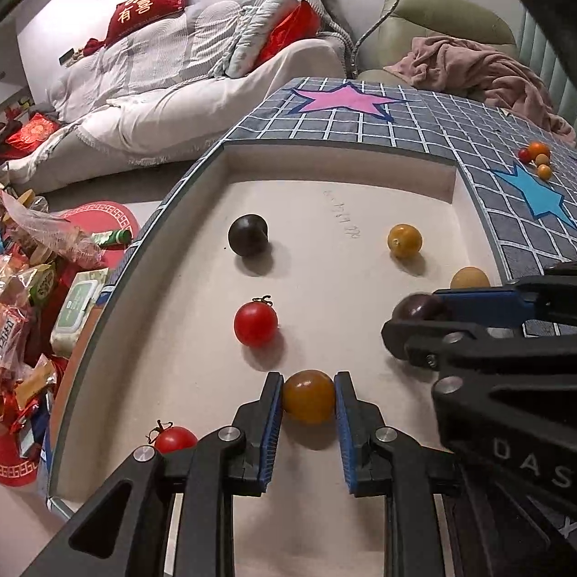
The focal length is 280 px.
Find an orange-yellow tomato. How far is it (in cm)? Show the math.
Pixel: (309, 396)
Opposite edges: (309, 369), (309, 425)
Apparent size = 425 − 369 = 56 px
Actual size ≈ 2.3 cm
Distance from the camera = focal length × actual size / apparent size = 280 × 2.3 / 56 = 11.5 cm
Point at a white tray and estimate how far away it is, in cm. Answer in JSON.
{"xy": [352, 210], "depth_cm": 19.6}
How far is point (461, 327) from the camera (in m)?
0.083
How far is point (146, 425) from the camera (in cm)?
11.8
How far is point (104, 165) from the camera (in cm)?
104.1
